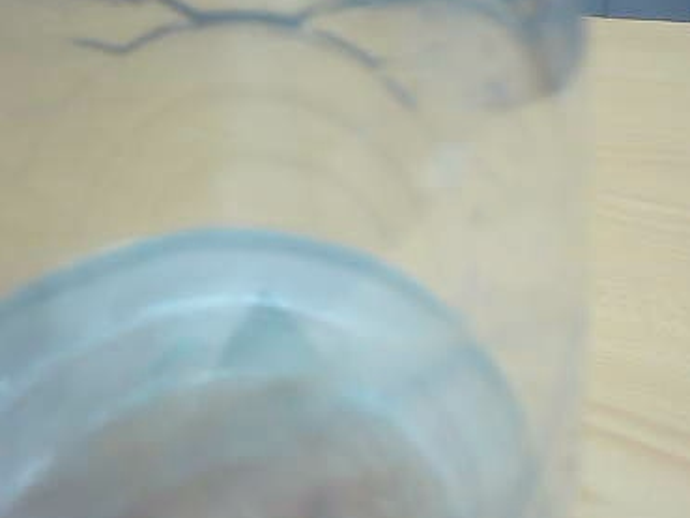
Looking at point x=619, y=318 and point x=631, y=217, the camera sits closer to point x=619, y=318.
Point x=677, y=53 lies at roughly 0.466 meters from the camera.
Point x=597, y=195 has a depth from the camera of 0.348 meters.
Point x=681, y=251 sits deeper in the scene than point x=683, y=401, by 0.064 meters.
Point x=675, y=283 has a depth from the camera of 0.293 meters.
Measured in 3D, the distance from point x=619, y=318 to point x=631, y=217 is 0.065 meters.
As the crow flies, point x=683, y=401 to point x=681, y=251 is 0.081 meters.
